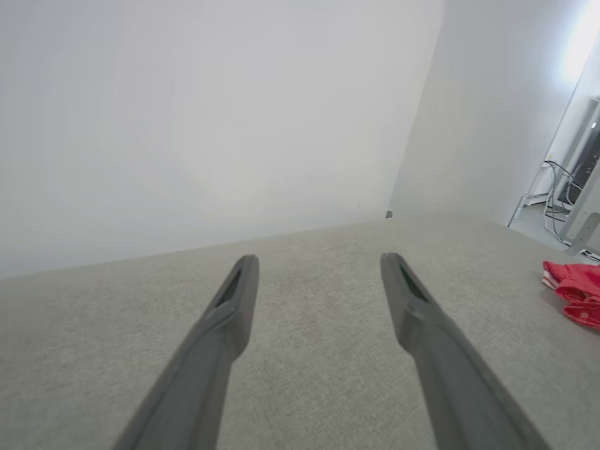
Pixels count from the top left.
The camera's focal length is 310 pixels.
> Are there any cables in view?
Yes, dark ones at the right.
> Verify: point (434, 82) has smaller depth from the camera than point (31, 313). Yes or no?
No
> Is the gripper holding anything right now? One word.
No
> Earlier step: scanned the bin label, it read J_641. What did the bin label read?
J_641
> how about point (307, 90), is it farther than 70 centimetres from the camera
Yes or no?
No
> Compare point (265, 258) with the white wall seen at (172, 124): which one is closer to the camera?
point (265, 258)
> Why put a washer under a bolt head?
It spreads the clamping load and protects the surface underneath.
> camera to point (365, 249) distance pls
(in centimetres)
37.4
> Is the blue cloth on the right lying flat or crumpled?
The cloth on the right is red, not blue, and it's crumpled.
